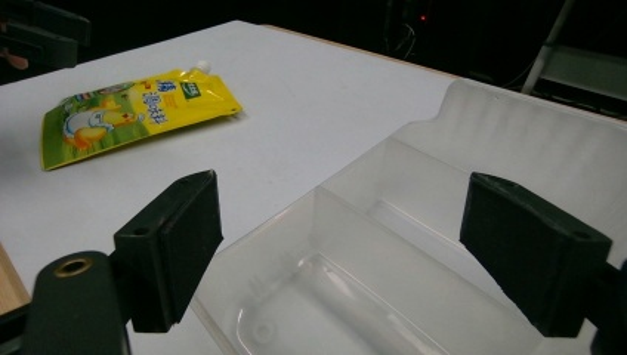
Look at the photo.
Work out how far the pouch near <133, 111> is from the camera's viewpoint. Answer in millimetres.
357 millimetres, roughly.

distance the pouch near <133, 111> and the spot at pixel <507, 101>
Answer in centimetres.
Roughly 36.1 centimetres.

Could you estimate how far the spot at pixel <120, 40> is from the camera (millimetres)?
Looks like 1088 millimetres.

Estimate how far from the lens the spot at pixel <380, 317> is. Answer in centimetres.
Approximately 19.3 centimetres.

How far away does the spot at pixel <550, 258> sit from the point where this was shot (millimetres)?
That's 67 millimetres.

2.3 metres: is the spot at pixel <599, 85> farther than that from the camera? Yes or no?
no

